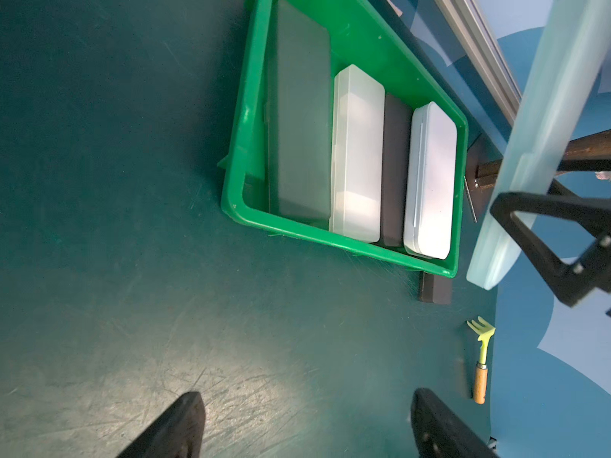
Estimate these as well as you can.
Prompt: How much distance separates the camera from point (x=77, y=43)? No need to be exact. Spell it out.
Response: Eighteen centimetres

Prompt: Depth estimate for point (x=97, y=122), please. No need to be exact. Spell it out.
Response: Nineteen centimetres

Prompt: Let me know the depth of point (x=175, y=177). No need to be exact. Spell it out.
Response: Twenty-one centimetres

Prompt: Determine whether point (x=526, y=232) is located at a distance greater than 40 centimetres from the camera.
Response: No

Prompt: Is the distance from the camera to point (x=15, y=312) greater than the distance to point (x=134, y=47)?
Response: No

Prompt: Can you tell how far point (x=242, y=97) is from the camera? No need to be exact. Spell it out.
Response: Nineteen centimetres

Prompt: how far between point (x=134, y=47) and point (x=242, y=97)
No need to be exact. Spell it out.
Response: Nine centimetres

